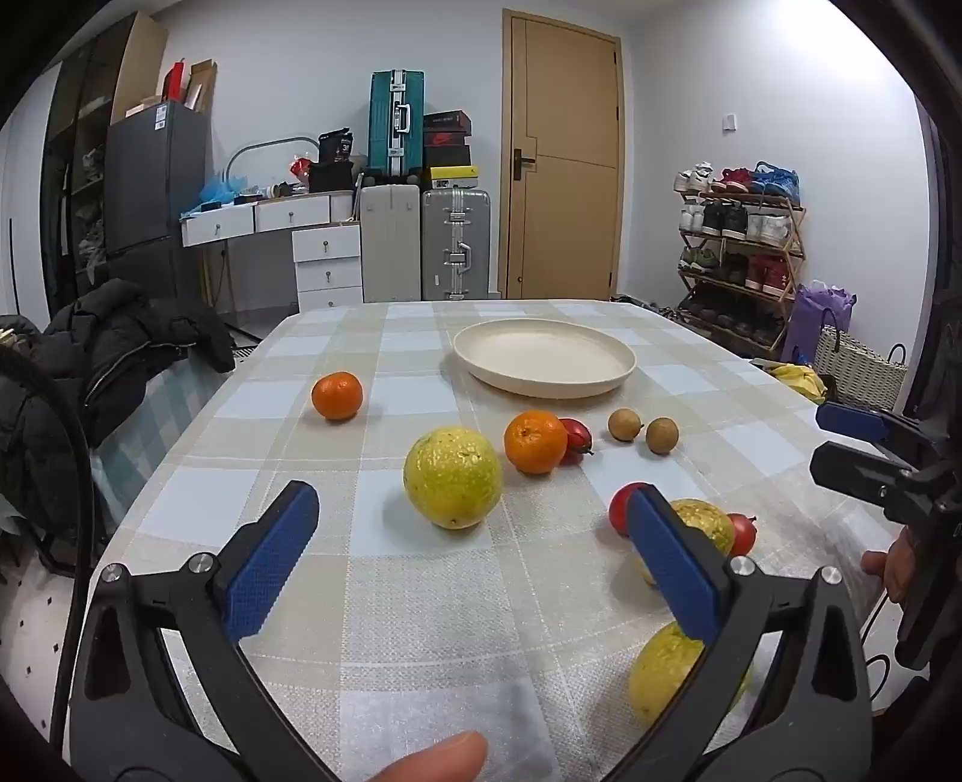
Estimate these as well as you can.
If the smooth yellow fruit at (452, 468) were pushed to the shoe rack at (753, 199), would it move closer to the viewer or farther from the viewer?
Farther.
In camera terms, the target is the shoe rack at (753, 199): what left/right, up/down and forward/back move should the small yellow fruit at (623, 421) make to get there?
Right by 131.2cm, then up by 94.1cm, then forward by 103.2cm.
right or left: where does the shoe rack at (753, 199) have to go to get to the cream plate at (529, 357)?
Left.
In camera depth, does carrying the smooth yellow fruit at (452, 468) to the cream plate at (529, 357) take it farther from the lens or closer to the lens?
Farther.
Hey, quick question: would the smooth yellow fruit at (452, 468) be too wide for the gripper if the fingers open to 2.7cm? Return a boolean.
True
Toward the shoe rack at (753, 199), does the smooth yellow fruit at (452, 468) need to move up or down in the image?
Up.
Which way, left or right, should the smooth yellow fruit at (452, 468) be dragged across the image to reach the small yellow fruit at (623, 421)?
Right.
